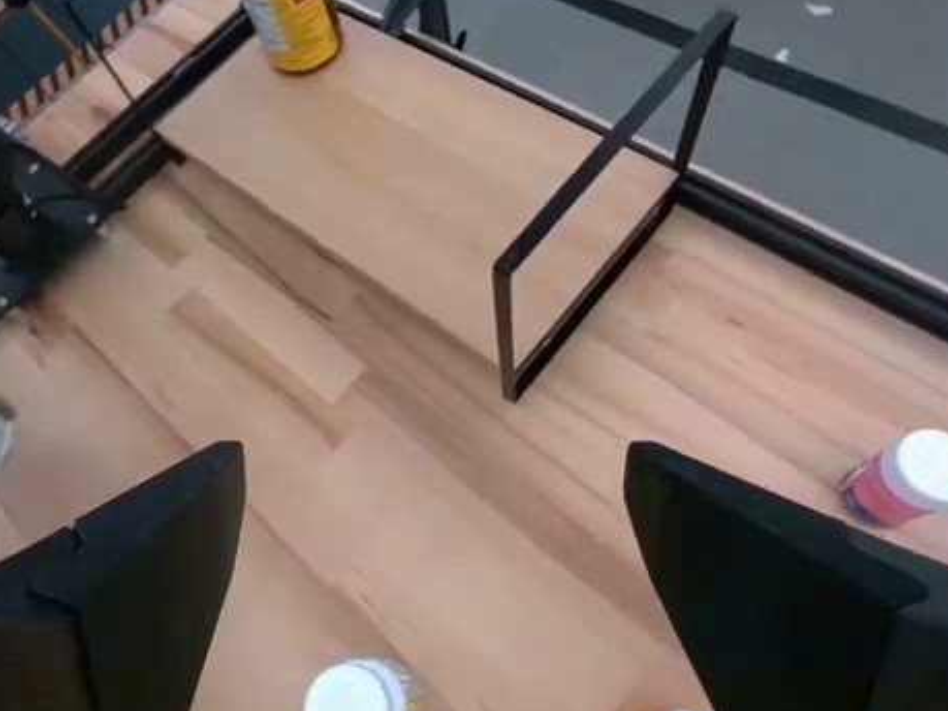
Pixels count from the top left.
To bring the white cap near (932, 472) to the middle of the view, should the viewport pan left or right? right
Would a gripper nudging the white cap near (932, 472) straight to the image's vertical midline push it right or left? left
